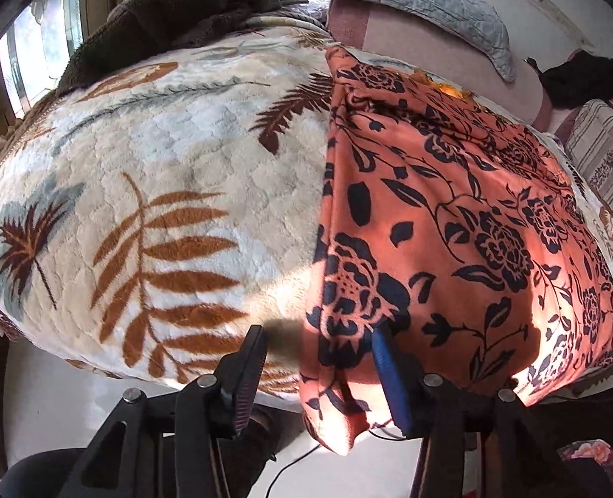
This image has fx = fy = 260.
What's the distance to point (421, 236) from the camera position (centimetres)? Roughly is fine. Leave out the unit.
15
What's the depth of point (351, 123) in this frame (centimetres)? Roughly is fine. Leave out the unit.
21
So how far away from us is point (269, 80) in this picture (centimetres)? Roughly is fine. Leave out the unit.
24
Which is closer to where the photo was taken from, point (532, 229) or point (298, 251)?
point (298, 251)
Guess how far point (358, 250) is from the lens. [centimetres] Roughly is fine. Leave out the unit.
14
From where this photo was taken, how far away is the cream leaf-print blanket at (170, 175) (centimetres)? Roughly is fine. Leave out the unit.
15
